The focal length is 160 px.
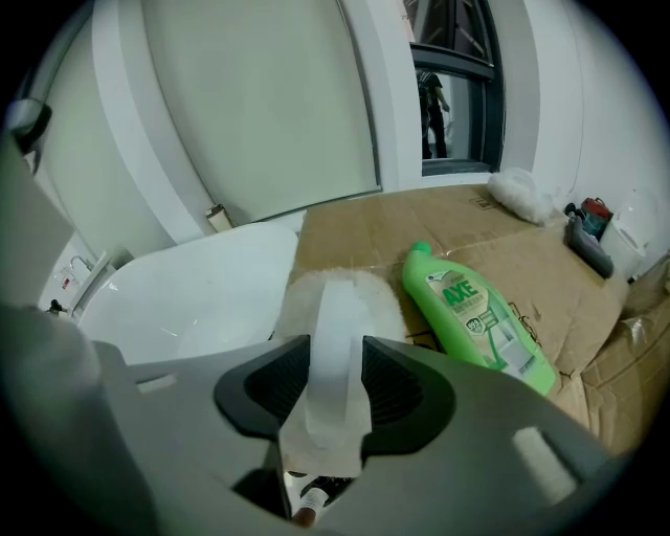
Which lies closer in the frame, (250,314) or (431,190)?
(431,190)

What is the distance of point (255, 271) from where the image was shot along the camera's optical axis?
0.63 metres

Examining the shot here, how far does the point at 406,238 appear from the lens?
0.27 metres

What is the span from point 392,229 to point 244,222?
0.76m

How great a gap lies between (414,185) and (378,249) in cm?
41.1

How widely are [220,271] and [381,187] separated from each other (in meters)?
0.83

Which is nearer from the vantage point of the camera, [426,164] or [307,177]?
[307,177]

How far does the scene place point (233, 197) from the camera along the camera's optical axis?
2.172 feet

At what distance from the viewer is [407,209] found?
1.075 feet

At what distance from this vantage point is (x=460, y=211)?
0.928ft

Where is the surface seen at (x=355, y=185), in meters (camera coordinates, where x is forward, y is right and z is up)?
(0.675, 0.094, 0.355)

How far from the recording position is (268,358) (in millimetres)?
64

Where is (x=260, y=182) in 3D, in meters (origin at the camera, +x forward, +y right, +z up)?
(0.632, -0.337, 0.367)

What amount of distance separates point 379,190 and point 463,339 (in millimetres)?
716

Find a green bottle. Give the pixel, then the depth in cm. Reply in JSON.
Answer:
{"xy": [476, 319], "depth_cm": 11.0}

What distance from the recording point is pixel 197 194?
564mm

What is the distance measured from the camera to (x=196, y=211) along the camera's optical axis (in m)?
0.55

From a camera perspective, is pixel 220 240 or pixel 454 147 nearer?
pixel 220 240
